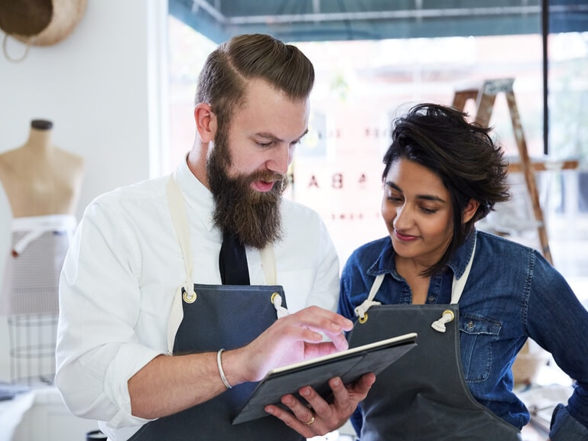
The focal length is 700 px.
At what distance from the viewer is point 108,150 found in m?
3.19

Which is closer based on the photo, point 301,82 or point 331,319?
point 331,319

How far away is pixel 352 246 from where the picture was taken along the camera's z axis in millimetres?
3416

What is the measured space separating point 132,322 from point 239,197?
383mm

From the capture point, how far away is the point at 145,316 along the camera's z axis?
1617 mm

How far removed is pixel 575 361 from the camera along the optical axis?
5.70 feet

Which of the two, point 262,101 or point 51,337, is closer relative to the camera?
point 262,101

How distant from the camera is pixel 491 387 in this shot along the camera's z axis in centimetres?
174

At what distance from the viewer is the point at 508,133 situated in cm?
332

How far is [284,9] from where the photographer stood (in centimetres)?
346

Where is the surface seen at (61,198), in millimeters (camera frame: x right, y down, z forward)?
(-953, -91, 2887)

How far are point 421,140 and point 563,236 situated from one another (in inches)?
71.9

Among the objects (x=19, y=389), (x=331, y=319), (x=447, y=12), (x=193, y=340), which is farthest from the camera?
(x=447, y=12)

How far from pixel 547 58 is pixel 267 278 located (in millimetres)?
2159

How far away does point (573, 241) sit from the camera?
3.30 meters

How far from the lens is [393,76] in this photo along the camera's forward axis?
3399mm

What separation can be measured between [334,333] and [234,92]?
2.07ft

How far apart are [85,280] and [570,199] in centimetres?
250

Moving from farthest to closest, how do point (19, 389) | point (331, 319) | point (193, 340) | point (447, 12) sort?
point (447, 12) > point (19, 389) > point (193, 340) > point (331, 319)

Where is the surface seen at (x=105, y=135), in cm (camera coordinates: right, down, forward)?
(-85, -39, 319)

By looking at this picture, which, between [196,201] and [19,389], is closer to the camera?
[196,201]

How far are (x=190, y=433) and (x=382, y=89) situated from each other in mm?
2225

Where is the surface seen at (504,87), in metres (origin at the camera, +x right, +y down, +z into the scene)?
(0.84, -0.53, 2.79)
